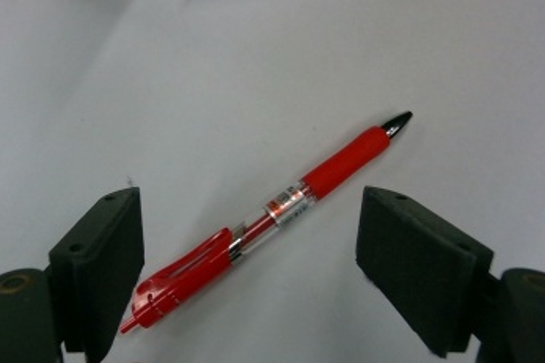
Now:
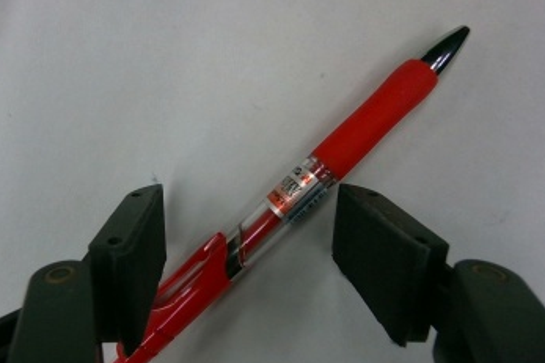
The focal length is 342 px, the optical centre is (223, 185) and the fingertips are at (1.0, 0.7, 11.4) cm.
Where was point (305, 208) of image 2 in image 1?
[293, 216]
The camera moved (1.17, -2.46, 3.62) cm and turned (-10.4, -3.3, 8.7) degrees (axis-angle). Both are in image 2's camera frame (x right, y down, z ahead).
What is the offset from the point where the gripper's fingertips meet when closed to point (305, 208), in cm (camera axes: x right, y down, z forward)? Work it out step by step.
In image 1: (293, 216)
Lens distortion: small
Without the rotation = (293, 216) rotated by (10.4, 3.3, -8.7) degrees = (313, 141)
Parallax in y = 141 − 208 = -67 px
Pixels from centre = 141 − 185 = -44 px
Depth = (focal length × move down − pixels from centre × move ahead) ÷ parallax = (342 × (-2.46) − (-44) × 3.62) ÷ (-67) = (-841.32 − (-159.28)) ÷ (-67) = -682.04 ÷ (-67) = 10.2 cm
Right of the camera = (x − centre x) × depth ÷ focal length = (305 − 223) × 10.2 ÷ 342 = 2.4 cm
Down from the camera = (y − centre y) × depth ÷ focal length = (208 − 185) × 10.2 ÷ 342 = 0.7 cm
From the fingertips = (right, down, depth) − fingertips = (2.4, 0.7, 10.2) − (1.0, 0.7, 11.4) = (1.4, 0.0, -1.2) cm
Is that point where the fingertips would close? yes
